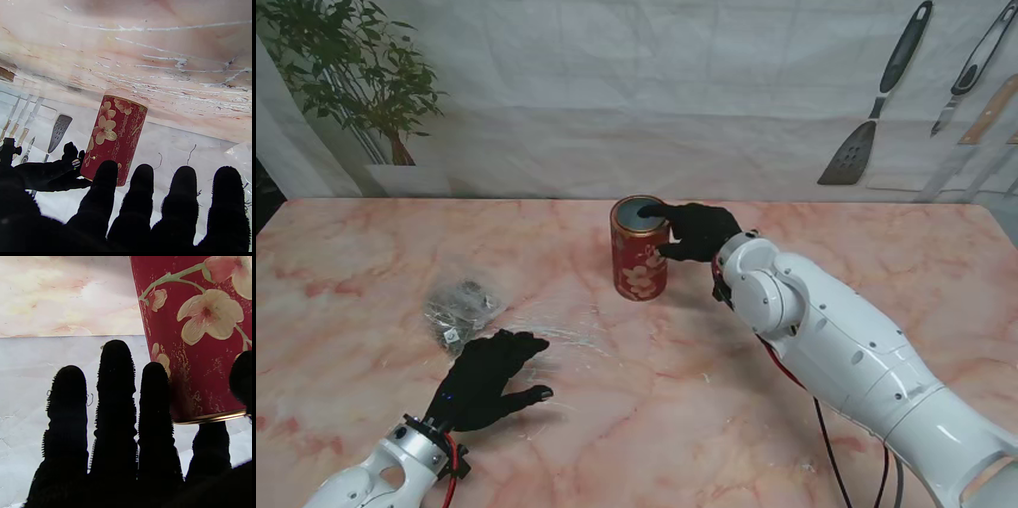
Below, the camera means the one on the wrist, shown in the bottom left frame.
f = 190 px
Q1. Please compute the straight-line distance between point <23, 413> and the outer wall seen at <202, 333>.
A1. around 281 mm

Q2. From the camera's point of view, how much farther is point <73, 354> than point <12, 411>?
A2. around 62 mm

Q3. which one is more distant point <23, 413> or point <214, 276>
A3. point <23, 413>

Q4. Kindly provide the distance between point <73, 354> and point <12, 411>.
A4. around 132 mm

